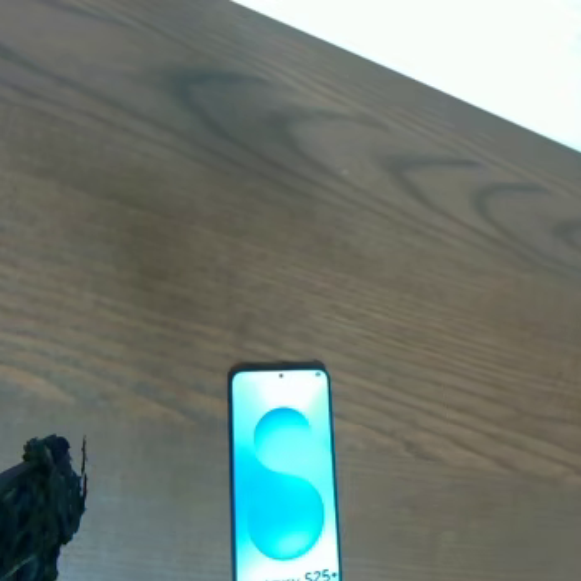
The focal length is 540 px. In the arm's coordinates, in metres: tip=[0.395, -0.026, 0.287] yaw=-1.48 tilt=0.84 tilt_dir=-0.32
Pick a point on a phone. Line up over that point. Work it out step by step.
Phone: at (281, 440)
Where the gripper would land: (155, 469)
Gap right in the image ≈ 0.082 m
Gap up in the image ≈ 0.020 m
Image right, in the arm's axes = (cos(yaw), sin(yaw)) = (cos(-1.48), sin(-1.48)) = (0.091, -0.996)
Image up, in the arm's axes = (-sin(yaw), cos(yaw)) = (0.996, 0.091)
Move = gap right × image right + gap up × image up = 0.082 × (0.091, -0.996) + 0.020 × (0.996, 0.091) = (0.027, -0.080) m
Goal = tip + move = (0.395, -0.026) + (0.027, -0.080) = (0.422, -0.106) m
Length of the move = √(0.027² + (-0.080)²) = 0.084 m
Lined up before the move (within 0.02 m)? 0.084 ≥ 0.02, so no
